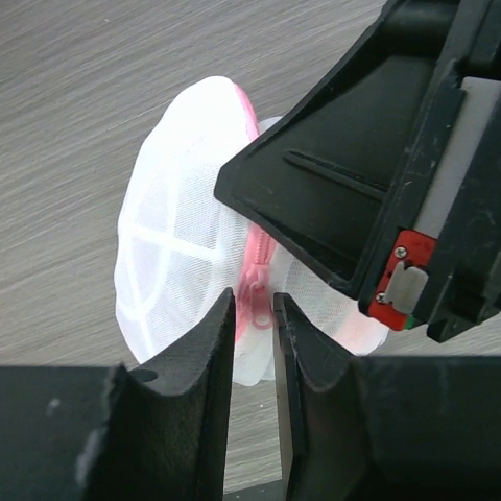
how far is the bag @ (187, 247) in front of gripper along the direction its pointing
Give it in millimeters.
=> 26 mm
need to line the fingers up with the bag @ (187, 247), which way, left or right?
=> left
